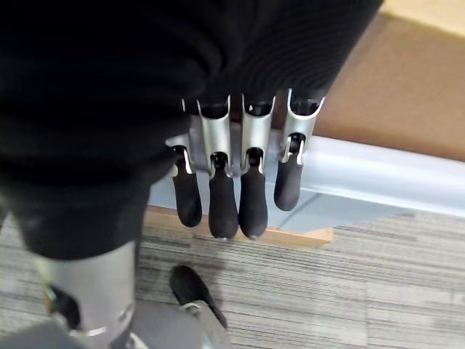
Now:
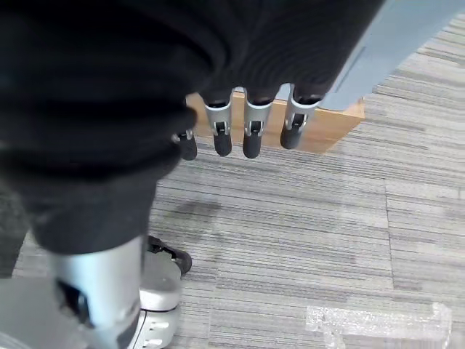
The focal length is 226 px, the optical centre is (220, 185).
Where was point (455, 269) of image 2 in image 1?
out of view
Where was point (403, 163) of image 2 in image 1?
[388, 259]
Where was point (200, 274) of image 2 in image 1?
out of view
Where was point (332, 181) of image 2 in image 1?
[305, 283]
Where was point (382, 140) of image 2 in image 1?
[365, 230]
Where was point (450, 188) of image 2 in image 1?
[441, 291]
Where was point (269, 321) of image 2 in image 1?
out of view
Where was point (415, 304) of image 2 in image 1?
out of view
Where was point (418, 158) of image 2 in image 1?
[406, 252]
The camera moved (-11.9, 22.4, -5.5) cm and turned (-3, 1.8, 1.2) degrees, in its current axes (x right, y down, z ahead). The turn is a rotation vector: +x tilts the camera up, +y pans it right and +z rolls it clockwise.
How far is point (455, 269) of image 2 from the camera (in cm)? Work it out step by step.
In image 1: out of view, so can't triangulate
Estimated depth ≈ 58.3 cm
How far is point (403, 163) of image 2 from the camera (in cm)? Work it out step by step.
In image 1: (388, 259)
Lens distortion: small
With the camera's turn undone = (388, 259) rotated by (3, -1.8, -1.2) degrees = (376, 241)
Disparity in y = 241 - 163 = 78 px
Pixels from centre = 241 - 185 = 56 px
Depth = (focal length · move down - pixels from centre · move ahead) / disparity = (226 · 22.4 - 56 · (-5.5)) / 78 = (5062.4 - (-308)) / 78 = 5370.4 / 78 = 68.9 cm
